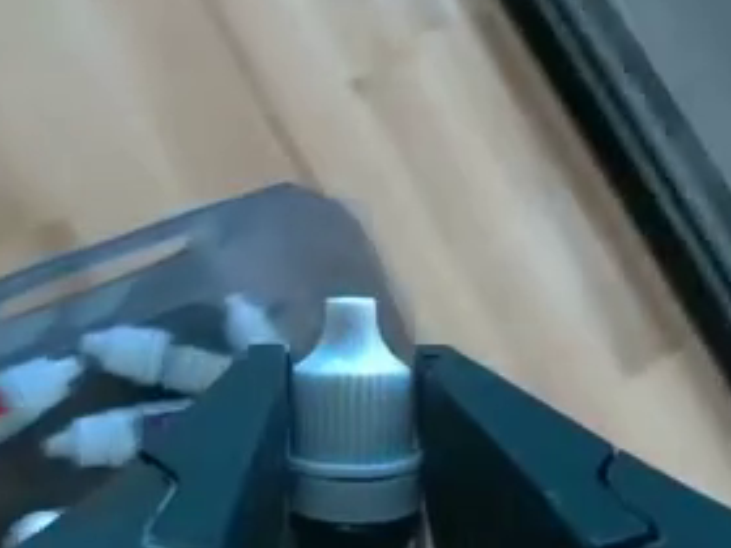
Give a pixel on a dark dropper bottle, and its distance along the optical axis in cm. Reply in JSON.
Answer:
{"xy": [343, 465], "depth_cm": 9.6}

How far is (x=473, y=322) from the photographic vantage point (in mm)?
344

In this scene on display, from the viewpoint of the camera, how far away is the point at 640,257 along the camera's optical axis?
39.9 cm

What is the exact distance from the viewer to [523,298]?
35.9 centimetres

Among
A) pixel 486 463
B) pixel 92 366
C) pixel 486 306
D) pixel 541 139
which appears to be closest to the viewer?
pixel 486 463

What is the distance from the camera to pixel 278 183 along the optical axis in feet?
1.065

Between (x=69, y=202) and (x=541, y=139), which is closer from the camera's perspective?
(x=69, y=202)

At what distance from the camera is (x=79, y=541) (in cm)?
6.0

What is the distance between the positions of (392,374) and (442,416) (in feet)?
0.034

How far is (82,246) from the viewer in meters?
0.284

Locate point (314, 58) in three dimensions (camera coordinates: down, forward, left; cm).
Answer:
(-9.0, 35.0, 2.2)

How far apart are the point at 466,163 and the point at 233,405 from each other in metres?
0.295

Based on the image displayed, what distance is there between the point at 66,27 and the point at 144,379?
0.448 ft

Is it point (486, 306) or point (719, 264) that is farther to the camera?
point (719, 264)

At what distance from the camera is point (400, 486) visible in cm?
9.7

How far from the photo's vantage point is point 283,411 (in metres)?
0.093

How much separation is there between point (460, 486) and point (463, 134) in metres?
0.300

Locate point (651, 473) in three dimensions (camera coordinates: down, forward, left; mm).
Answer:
(17, 74, -24)
